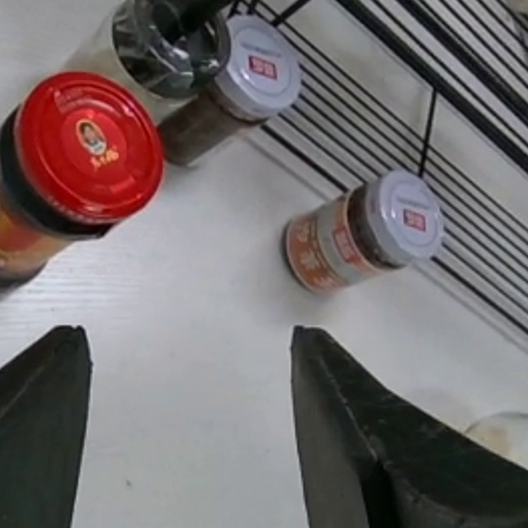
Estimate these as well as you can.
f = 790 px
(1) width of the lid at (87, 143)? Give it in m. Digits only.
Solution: 0.062
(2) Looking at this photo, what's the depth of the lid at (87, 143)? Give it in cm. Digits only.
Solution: 31.3
